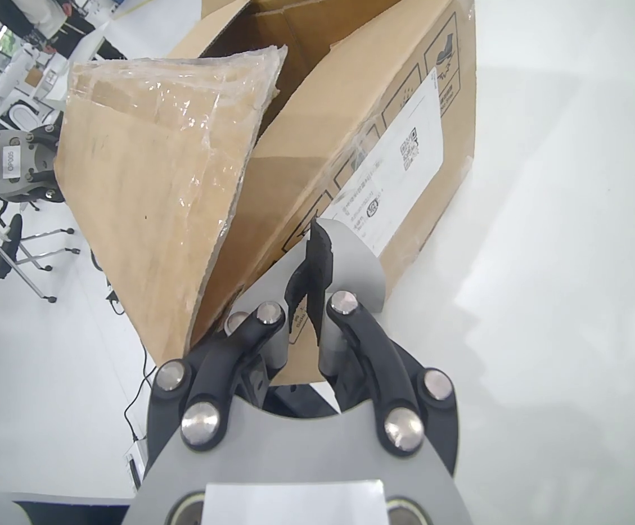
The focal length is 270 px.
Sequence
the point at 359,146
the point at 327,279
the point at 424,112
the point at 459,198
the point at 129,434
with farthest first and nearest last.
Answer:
the point at 129,434 > the point at 459,198 > the point at 424,112 > the point at 359,146 > the point at 327,279

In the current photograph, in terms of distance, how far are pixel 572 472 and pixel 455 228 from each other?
7.60 inches

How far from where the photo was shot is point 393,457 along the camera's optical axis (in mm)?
57

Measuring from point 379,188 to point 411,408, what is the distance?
4.59 inches

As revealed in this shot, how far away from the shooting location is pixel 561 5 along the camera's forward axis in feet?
0.756

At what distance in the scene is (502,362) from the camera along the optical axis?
209mm

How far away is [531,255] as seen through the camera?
0.213 meters

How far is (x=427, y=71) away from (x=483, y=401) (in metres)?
0.231

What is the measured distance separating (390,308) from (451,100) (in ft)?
0.581

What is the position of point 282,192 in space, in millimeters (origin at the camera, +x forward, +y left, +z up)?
(123, 18, 32)

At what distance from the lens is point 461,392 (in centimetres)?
21.8

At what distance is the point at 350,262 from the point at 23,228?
4525 millimetres

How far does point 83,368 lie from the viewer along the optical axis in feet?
5.273

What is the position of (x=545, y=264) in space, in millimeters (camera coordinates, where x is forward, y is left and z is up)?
(207, -177, -2)

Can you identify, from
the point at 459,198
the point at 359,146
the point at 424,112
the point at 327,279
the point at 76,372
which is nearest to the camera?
the point at 327,279

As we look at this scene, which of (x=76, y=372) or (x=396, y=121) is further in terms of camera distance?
(x=76, y=372)

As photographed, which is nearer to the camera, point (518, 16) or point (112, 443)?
point (518, 16)

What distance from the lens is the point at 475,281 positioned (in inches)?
9.02

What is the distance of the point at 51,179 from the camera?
0.819ft

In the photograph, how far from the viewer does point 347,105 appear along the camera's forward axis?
12.4 cm

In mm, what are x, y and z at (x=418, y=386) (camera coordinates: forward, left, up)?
(71, -25, -32)

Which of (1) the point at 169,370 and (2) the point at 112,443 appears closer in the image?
(1) the point at 169,370

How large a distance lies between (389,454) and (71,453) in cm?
230.5
